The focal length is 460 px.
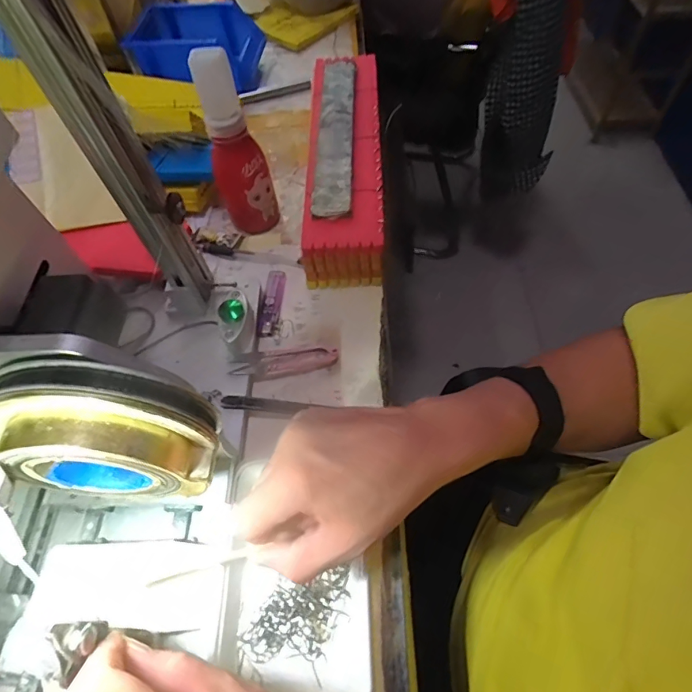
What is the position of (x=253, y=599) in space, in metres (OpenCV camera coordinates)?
(-0.069, 0.187, 0.339)

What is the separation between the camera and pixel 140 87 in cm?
62.0

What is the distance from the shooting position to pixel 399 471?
10.94 inches

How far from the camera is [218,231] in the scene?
55.6 cm

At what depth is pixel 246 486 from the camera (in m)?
0.37

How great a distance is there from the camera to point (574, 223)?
1371 millimetres

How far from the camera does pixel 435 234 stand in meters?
1.37

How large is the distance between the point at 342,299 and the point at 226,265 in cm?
14.0

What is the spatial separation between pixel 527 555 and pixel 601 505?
80mm

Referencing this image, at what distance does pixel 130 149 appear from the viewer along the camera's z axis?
33.3 centimetres

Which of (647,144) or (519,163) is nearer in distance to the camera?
(519,163)

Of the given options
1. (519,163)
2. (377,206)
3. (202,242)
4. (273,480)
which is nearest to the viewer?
(273,480)

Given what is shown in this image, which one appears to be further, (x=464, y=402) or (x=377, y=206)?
(x=377, y=206)

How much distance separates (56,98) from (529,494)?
0.41m

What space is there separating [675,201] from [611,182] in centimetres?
16.4

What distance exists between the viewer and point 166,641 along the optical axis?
0.30m

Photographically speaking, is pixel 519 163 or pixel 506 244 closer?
pixel 519 163

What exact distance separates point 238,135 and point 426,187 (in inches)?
33.34

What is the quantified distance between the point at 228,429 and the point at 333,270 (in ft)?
0.63

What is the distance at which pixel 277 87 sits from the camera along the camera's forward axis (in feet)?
2.27

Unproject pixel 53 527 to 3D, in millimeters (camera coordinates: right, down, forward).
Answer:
(-225, 140, 354)

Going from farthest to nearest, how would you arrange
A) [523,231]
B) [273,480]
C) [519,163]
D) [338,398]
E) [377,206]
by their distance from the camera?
[523,231], [519,163], [377,206], [338,398], [273,480]

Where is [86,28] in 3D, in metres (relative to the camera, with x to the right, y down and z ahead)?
(-0.362, -0.442, 0.639)
